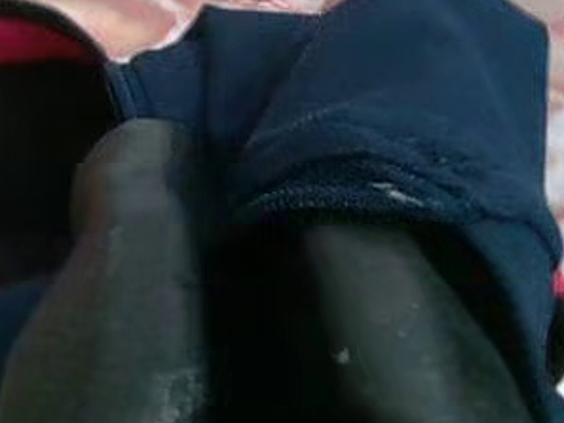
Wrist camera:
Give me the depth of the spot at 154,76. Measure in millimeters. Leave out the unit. 128
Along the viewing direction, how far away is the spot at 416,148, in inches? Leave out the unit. 2.9
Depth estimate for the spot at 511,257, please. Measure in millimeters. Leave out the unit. 71
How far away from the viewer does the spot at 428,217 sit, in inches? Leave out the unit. 2.7
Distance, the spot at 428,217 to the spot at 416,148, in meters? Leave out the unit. 0.007
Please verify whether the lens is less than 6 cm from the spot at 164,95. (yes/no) No
